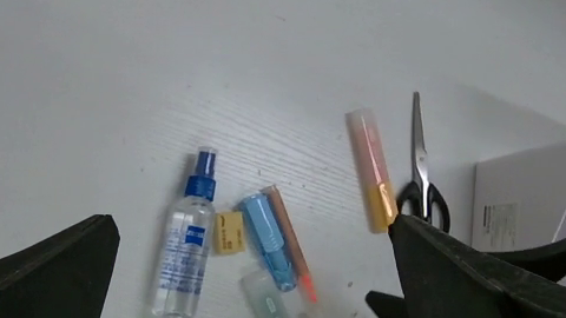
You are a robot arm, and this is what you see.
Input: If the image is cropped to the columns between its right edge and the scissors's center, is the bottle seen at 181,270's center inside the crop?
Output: No.
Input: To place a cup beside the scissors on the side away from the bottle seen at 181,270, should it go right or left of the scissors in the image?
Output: Right.
